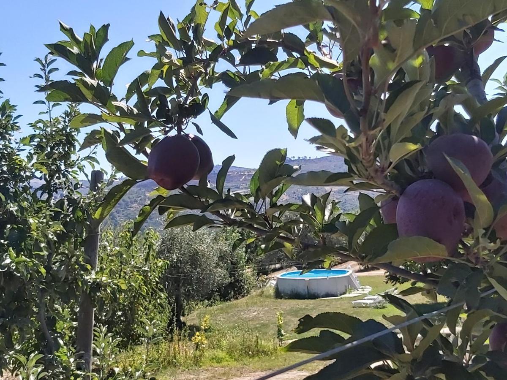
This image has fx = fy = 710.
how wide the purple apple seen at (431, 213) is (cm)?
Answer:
8.3 centimetres.
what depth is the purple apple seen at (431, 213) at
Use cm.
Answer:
82.3 centimetres.
